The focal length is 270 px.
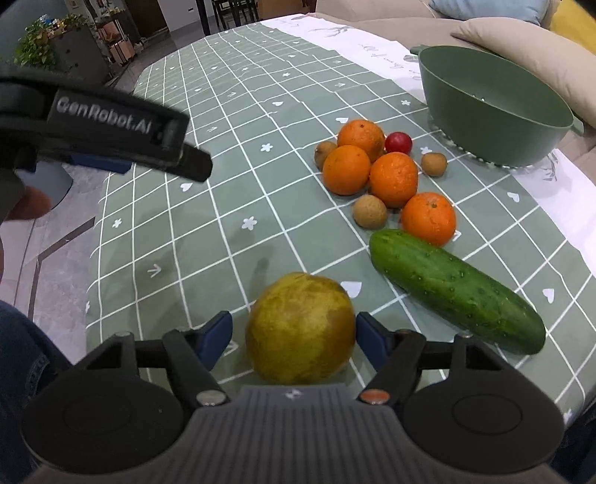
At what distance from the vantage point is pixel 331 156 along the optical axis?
0.230m

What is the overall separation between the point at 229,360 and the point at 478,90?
0.443 metres

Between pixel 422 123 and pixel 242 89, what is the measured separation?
0.948 feet

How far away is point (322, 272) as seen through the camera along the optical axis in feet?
0.682

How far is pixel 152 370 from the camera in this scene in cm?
18.2

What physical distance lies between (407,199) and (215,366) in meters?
0.191

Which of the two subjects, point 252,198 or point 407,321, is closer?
point 407,321

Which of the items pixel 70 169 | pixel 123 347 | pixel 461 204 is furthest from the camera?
pixel 70 169

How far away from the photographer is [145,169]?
33.3 cm

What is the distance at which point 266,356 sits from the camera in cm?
11.8

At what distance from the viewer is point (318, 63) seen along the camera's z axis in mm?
418

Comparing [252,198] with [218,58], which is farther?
[218,58]

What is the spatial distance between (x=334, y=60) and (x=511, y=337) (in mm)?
500

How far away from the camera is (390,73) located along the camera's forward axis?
0.365 metres

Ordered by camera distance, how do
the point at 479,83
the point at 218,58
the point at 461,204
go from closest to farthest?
1. the point at 461,204
2. the point at 479,83
3. the point at 218,58

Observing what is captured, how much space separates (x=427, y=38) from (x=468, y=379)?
72.6 centimetres

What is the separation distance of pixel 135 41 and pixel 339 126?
17.599ft

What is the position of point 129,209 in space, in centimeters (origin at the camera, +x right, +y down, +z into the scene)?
(-19.7, -5.0, 29.5)

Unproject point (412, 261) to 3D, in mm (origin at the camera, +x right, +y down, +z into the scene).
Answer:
(76, 7, 167)

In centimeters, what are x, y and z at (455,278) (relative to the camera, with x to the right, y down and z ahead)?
(10.0, 1.7, 15.1)

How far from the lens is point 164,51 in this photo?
102.62 inches

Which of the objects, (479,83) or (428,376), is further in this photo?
(479,83)

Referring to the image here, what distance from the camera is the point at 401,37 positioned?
0.474m
